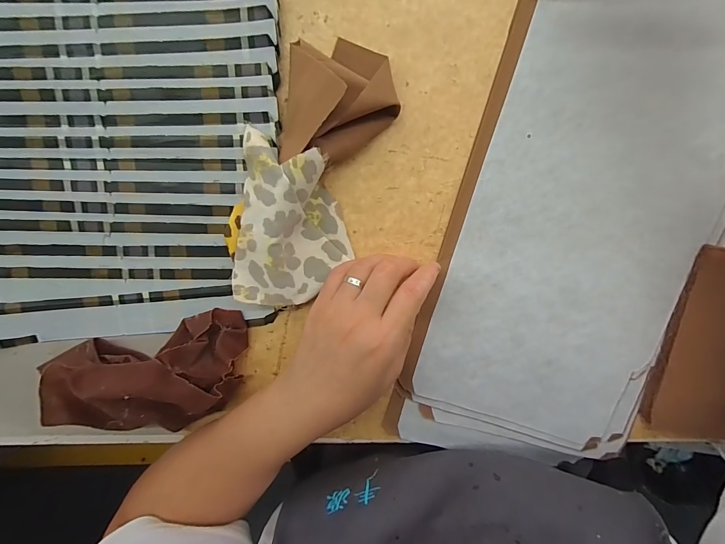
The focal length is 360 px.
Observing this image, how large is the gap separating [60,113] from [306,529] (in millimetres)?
346

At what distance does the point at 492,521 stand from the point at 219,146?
11.86 inches

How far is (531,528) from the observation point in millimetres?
192

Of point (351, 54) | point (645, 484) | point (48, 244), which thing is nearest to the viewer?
point (351, 54)

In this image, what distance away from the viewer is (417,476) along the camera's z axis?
0.25 metres

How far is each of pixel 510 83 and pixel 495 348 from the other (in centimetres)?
19.6

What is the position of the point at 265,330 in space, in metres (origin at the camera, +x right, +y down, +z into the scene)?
(-0.080, 0.049, 0.294)

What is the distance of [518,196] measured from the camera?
0.26 m

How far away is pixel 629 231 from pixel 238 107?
30.3 centimetres

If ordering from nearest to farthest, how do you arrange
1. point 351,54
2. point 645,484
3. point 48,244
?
point 351,54 → point 48,244 → point 645,484

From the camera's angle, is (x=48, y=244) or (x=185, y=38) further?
(x=48, y=244)

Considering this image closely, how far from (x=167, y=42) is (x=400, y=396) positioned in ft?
1.06

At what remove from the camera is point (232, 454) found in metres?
0.26

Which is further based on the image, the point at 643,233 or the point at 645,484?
the point at 645,484

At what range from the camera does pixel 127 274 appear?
29.0 centimetres

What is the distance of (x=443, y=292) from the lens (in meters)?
0.28

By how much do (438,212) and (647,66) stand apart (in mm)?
172

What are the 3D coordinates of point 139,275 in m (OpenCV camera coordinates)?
(-0.181, 0.003, 0.288)

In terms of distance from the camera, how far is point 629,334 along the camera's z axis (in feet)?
0.92

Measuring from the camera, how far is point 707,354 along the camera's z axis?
0.27 metres

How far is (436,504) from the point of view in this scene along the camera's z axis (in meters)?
0.22

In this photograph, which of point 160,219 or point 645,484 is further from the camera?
point 645,484

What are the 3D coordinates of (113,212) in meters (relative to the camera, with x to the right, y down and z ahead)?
(-0.196, -0.047, 0.280)
